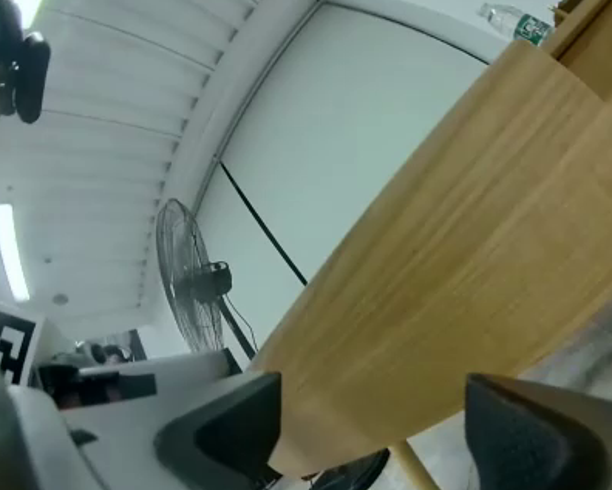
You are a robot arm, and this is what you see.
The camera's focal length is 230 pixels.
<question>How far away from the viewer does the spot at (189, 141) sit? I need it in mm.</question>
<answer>I'd say 2273 millimeters.</answer>
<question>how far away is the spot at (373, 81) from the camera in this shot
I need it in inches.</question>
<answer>Approximately 51.3 inches.</answer>
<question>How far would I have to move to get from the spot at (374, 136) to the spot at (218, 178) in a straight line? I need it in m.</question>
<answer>Somewhere around 1.651 meters.</answer>
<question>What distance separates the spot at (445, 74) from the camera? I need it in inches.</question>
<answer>The spot at (445, 74) sits about 40.0 inches away.</answer>
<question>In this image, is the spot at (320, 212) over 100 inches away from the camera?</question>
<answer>no</answer>
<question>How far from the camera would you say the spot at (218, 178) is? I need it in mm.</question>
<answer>That's 2355 millimeters.</answer>
